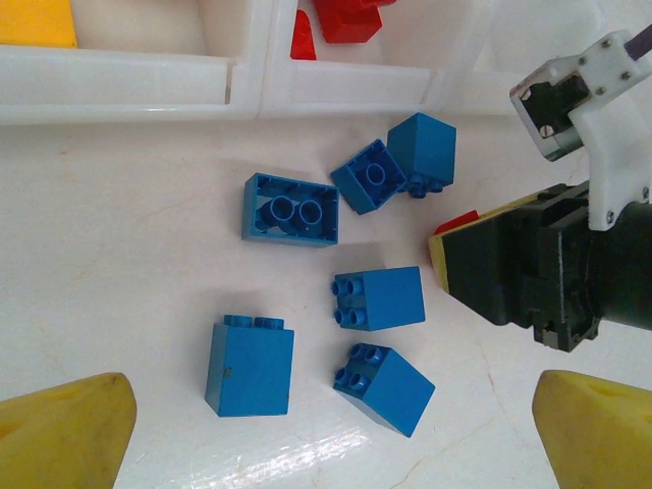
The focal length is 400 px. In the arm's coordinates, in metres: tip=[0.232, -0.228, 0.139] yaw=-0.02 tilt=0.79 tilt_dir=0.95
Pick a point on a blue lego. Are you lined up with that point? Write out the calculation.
Blue lego: at (372, 177)
Where the gripper would land, going straight down: (227, 357)
Gap right in the image ≈ 0.088 m
Gap up in the image ≈ 0.099 m
Image right, in the arm's axes = (cos(yaw), sin(yaw)) = (cos(-0.02), sin(-0.02)) = (1.000, -0.020)
Image up, in the arm's axes = (-sin(yaw), cos(yaw)) = (0.020, 1.000)
Move = gap right × image right + gap up × image up = 0.088 × (1.000, -0.020) + 0.099 × (0.020, 1.000) = (0.090, 0.097) m
Goal = tip + move = (0.232, -0.228) + (0.090, 0.097) = (0.322, -0.131) m
Length of the move = √(0.090² + 0.097²) = 0.132 m
Lined up (within 0.02 m)? 0.132 ≥ 0.02, so no
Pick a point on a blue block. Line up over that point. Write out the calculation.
Blue block: at (250, 367)
Where the gripper would land, going straight down: (227, 357)
Gap right in the image ≈ 0.010 m
Gap up in the image ≈ -0.005 m
Image right, in the arm's axes = (cos(yaw), sin(yaw)) = (cos(-0.02), sin(-0.02)) = (1.000, -0.020)
Image up, in the arm's axes = (-sin(yaw), cos(yaw)) = (0.020, 1.000)
Move = gap right × image right + gap up × image up = 0.010 × (1.000, -0.020) + (-0.005) × (0.020, 1.000) = (0.010, -0.005) m
Goal = tip + move = (0.232, -0.228) + (0.010, -0.005) = (0.242, -0.233) m
Length of the move = √(0.010² + (-0.005)²) = 0.011 m
Lined up to begin with (within 0.02 m)? 0.011 < 0.02, so yes
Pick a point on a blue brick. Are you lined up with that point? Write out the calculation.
Blue brick: at (286, 211)
Where the gripper would land, going straight down: (227, 357)
Gap right in the image ≈ 0.032 m
Gap up in the image ≈ 0.072 m
Image right, in the arm's axes = (cos(yaw), sin(yaw)) = (cos(-0.02), sin(-0.02)) = (1.000, -0.020)
Image up, in the arm's axes = (-sin(yaw), cos(yaw)) = (0.020, 1.000)
Move = gap right × image right + gap up × image up = 0.032 × (1.000, -0.020) + 0.072 × (0.020, 1.000) = (0.033, 0.071) m
Goal = tip + move = (0.232, -0.228) + (0.033, 0.071) = (0.265, -0.157) m
Length of the move = √(0.033² + 0.071²) = 0.078 m
Lined up (within 0.02 m)? 0.078 ≥ 0.02, so no
